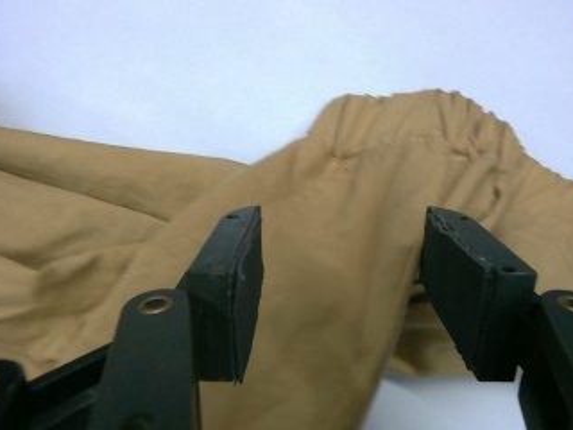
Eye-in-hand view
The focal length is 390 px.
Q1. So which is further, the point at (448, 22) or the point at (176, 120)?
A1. The point at (448, 22)

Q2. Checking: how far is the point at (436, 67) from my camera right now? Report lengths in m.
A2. Approximately 0.232 meters

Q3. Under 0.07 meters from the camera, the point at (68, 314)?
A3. No

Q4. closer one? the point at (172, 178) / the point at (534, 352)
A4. The point at (534, 352)

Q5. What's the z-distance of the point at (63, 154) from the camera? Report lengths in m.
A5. Approximately 0.156 meters

